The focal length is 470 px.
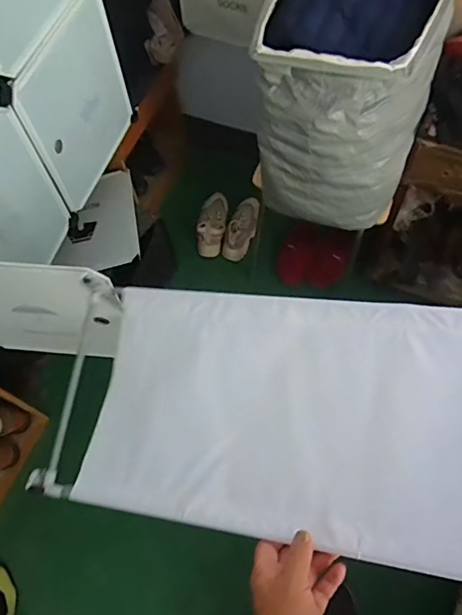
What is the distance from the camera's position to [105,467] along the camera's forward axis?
56.0 centimetres

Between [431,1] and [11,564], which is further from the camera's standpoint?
[11,564]

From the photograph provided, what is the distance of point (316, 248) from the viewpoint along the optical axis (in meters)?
1.69

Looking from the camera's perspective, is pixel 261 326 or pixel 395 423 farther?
pixel 261 326

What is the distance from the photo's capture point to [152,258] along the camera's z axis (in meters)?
1.54

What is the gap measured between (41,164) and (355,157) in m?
0.69

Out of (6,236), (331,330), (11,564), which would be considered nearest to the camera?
(331,330)

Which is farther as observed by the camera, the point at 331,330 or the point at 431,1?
the point at 431,1

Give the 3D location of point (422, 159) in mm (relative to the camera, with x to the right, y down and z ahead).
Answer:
(469, -353, 1175)

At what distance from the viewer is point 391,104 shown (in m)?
1.02

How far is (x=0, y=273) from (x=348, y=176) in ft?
2.52

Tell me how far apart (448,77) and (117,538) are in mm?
1473

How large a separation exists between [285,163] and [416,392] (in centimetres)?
78.0

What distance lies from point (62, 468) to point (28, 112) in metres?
0.73

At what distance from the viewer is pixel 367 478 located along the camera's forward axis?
495 millimetres

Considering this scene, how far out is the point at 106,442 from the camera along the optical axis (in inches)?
22.77

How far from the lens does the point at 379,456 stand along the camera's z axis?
1.650 ft

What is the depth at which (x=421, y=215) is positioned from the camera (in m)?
1.52

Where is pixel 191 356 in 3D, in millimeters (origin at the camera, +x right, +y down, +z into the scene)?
(-50, 65, 596)

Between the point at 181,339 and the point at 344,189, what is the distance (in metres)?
0.72

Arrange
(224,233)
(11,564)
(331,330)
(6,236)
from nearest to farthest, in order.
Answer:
(331,330), (6,236), (11,564), (224,233)

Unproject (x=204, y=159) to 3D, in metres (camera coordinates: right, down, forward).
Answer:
(-0.105, -0.580, 1.955)

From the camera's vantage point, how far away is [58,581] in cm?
125.0
